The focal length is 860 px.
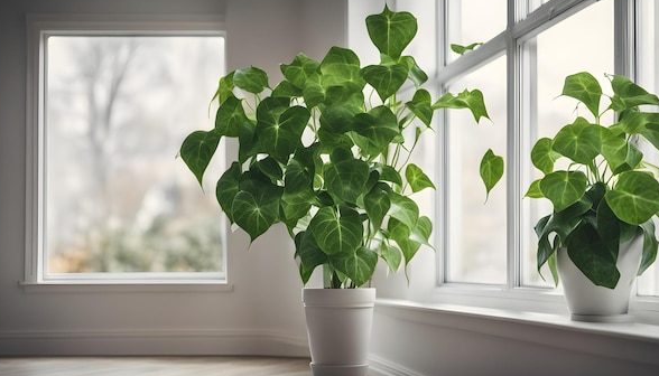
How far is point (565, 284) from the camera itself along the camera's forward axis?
83.3 inches

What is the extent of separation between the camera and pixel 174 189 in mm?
5056

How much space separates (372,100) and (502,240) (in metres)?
1.10

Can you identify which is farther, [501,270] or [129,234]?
[129,234]

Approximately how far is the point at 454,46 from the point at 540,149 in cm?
109

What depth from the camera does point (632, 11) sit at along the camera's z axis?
2.15 meters

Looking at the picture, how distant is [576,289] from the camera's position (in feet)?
6.79

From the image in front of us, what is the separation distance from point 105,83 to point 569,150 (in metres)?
3.69

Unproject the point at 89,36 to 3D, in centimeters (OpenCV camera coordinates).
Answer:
(-142, -90, 507)

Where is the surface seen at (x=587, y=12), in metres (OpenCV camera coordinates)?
(0.75, -0.51, 2.46)

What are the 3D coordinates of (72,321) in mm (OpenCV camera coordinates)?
(-1462, 761, 4874)

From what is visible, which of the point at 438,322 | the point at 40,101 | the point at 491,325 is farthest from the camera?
the point at 40,101

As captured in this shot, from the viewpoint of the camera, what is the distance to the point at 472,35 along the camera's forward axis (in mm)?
3393

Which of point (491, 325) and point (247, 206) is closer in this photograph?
point (491, 325)

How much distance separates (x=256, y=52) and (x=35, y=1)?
4.37 feet

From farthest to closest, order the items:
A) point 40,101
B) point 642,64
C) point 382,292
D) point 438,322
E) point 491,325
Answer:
1. point 40,101
2. point 382,292
3. point 438,322
4. point 491,325
5. point 642,64

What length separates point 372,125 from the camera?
2901mm

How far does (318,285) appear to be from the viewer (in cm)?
448

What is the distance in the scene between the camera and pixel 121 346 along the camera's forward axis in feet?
15.9

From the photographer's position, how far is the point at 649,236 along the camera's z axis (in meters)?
1.93

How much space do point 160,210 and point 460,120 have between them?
86.7 inches

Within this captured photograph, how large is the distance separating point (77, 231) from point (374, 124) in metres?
2.72
